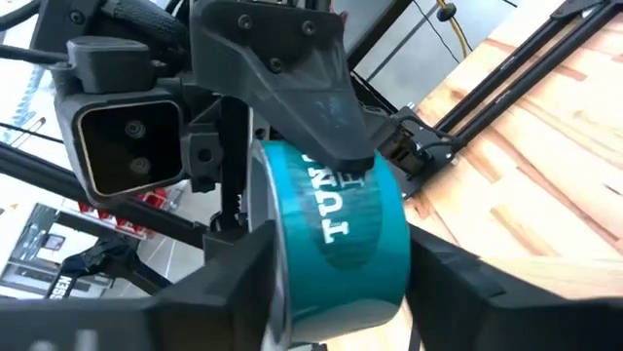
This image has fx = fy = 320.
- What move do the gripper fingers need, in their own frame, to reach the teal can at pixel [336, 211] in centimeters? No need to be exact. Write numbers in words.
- Left zero centimetres / up two centimetres / back two centimetres
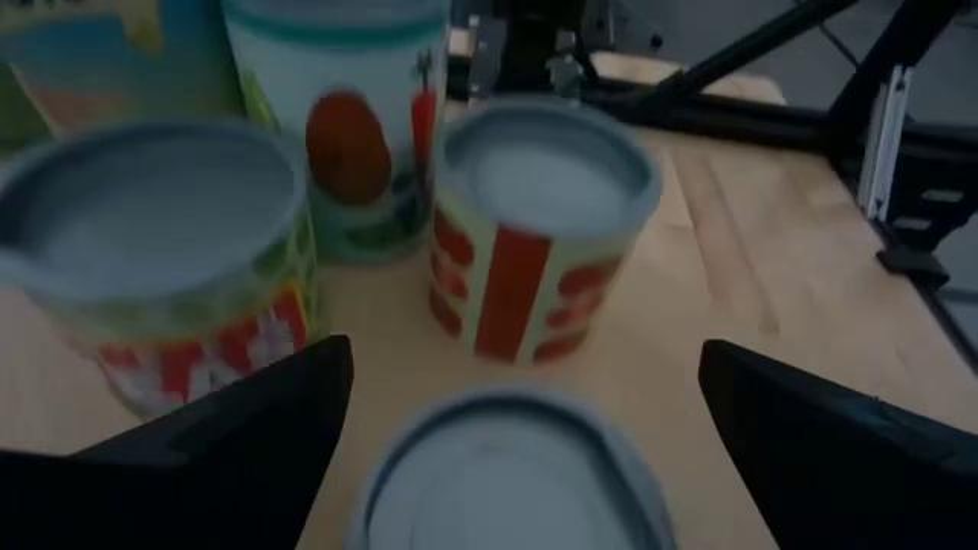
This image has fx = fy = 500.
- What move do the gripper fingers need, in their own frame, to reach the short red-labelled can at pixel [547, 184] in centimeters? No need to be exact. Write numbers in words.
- Right zero centimetres / up three centimetres / forward four centimetres
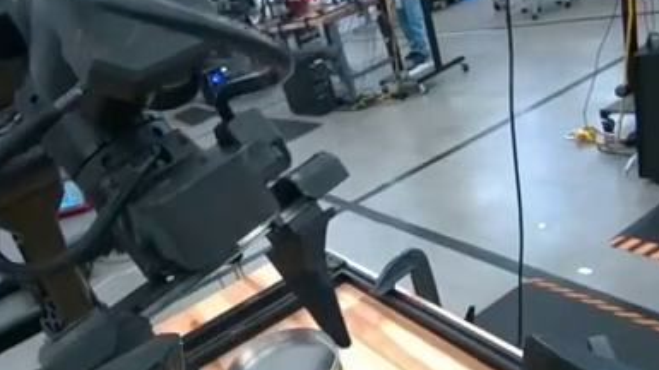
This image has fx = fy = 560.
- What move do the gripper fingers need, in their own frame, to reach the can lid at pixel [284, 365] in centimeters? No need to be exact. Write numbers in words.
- Left two centimetres / down eleven centimetres / forward eighteen centimetres
